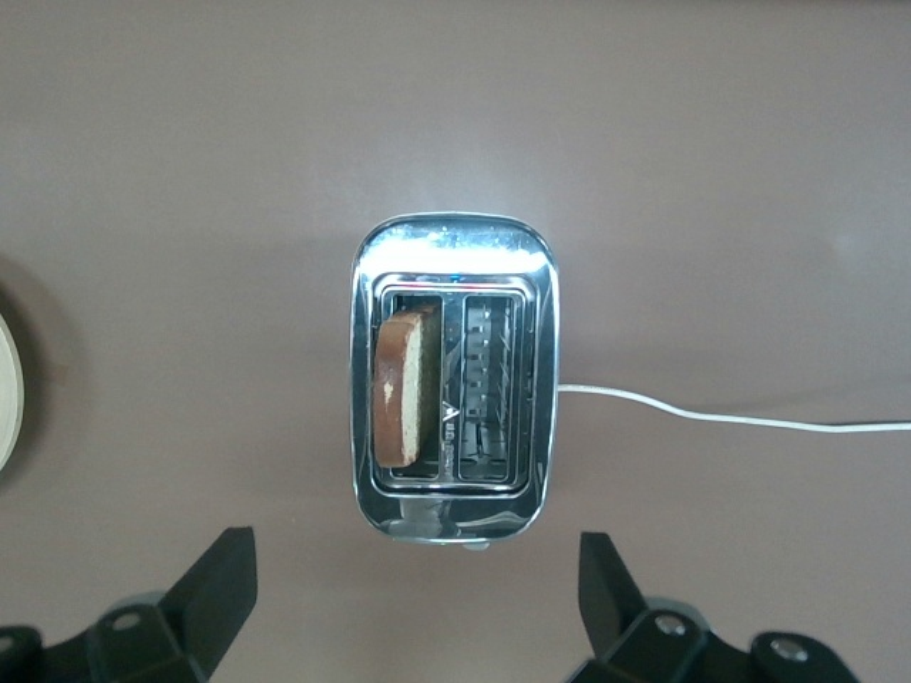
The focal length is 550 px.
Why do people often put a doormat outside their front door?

It lets people wipe dirt and water off their shoes before coming inside.

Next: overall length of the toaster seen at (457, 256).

around 9.8 inches

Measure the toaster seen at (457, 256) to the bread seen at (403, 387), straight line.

approx 4.1 inches

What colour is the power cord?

White.

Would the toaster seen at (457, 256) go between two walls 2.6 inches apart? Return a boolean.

False

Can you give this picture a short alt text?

Top view of a toaster holding one slice of bread.

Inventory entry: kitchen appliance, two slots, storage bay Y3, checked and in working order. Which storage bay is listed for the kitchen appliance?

The appliance is listed in storage bay Y3.

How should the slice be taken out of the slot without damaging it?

Grip it gently and lift straight up.

